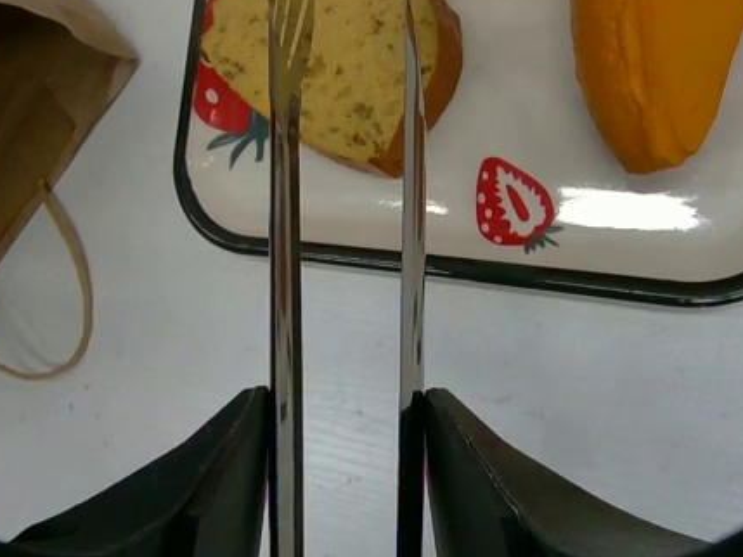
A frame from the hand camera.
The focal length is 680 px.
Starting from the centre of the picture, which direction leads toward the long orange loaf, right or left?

right

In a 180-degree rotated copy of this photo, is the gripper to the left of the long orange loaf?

no

